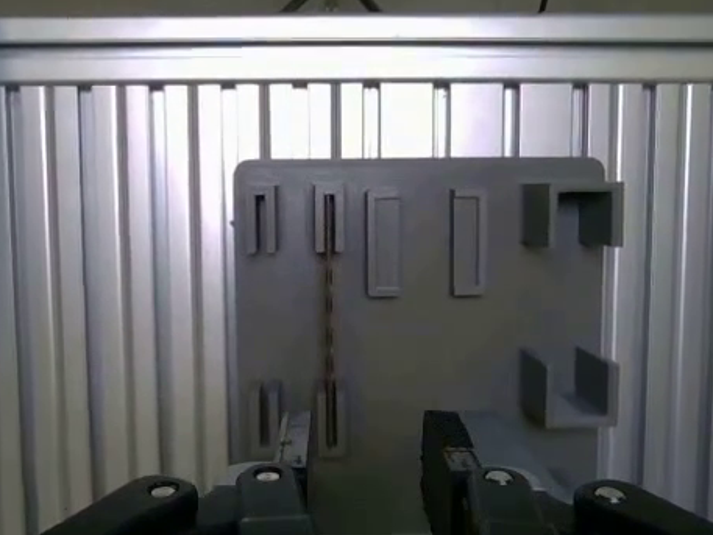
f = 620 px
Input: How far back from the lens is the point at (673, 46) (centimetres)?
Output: 35.4 cm
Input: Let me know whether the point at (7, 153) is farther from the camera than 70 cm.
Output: no
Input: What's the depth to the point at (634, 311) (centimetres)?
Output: 36.8 cm
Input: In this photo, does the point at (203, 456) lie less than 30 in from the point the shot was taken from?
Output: yes
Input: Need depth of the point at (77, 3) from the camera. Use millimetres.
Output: 1075 mm
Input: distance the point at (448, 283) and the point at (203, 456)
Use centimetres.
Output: 17.2 cm
